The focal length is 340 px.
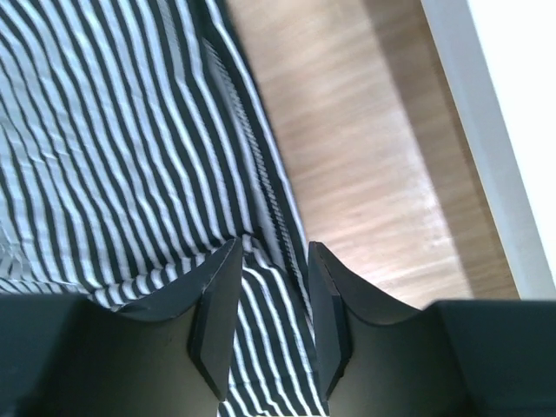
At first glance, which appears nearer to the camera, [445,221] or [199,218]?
[445,221]

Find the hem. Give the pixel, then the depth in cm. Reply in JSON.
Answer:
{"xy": [265, 234], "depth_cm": 19.3}

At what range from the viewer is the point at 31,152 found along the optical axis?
8.05 inches

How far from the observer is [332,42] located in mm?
158

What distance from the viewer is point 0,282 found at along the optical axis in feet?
0.783

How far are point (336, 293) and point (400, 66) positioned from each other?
0.387 feet

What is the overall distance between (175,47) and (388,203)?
135mm

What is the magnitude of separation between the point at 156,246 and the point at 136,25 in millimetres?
122

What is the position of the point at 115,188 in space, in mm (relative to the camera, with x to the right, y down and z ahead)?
(-98, -11, 201)

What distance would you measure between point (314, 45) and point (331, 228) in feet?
0.301

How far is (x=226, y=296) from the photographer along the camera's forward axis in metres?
0.111

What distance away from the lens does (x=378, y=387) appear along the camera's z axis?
57 mm

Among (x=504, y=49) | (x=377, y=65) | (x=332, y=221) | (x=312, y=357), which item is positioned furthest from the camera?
(x=312, y=357)

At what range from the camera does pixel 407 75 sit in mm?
157

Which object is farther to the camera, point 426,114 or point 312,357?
point 312,357

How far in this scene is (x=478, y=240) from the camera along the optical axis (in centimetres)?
17.3

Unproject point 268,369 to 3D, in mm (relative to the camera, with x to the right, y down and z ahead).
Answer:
(-7, 106, 222)

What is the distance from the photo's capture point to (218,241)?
7.85 inches
